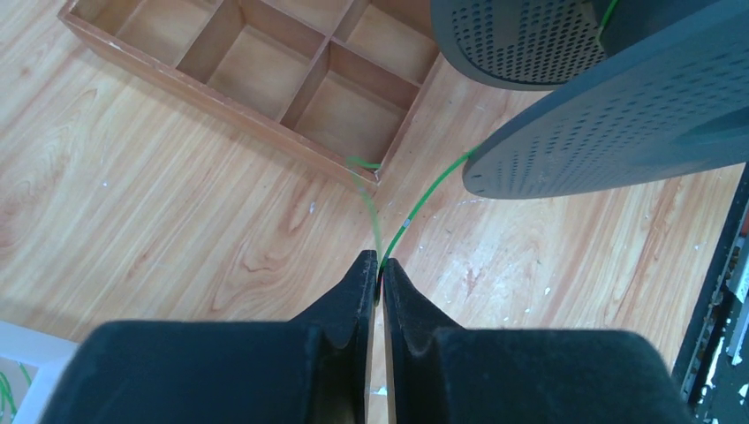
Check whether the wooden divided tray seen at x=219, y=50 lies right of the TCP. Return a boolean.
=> False
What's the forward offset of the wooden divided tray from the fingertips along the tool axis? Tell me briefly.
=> 225 mm more.
